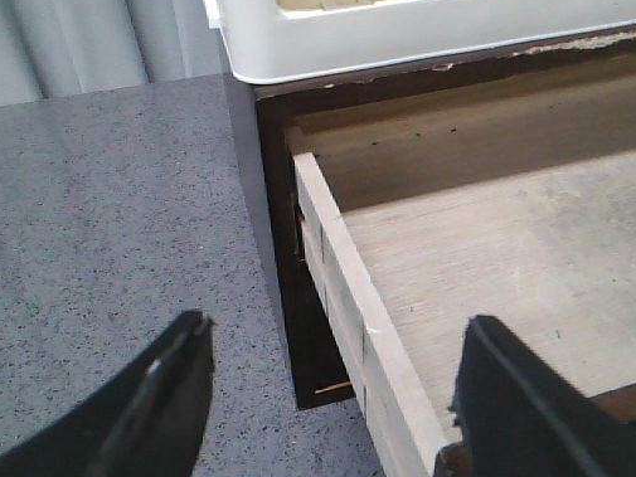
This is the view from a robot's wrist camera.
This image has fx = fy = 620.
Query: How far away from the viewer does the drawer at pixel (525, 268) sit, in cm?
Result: 29.3 centimeters
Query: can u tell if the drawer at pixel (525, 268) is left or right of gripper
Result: right
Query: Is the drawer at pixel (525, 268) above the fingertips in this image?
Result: yes
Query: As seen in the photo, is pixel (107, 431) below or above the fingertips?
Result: below
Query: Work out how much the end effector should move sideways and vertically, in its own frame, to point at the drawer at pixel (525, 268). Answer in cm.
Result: right by 9.1 centimeters, down by 7.0 centimeters
